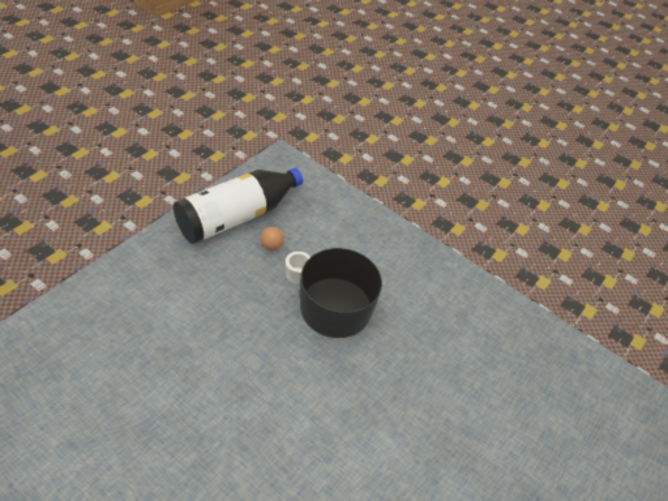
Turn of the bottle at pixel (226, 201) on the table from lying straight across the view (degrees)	37
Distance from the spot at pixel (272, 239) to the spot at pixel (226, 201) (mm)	88
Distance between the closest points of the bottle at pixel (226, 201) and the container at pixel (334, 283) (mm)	139
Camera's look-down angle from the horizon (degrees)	49
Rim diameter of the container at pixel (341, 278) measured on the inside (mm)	109
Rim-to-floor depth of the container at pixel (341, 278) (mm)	64
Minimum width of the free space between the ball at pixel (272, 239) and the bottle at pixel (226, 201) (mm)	31
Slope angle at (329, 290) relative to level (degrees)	0
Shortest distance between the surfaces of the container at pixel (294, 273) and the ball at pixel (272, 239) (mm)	31
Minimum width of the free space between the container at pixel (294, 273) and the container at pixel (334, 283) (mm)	6
